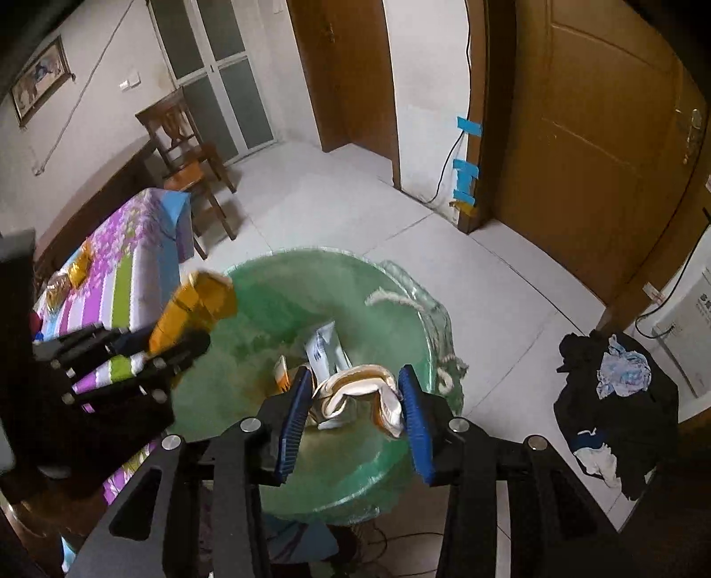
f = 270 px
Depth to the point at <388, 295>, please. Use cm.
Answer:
22.6
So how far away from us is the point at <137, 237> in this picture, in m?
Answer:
0.347
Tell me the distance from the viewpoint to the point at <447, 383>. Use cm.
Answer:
17.2
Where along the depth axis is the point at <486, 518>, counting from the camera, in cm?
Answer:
4.1
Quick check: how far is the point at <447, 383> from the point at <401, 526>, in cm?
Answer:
76.4
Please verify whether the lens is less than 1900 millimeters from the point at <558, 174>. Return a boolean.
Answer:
true
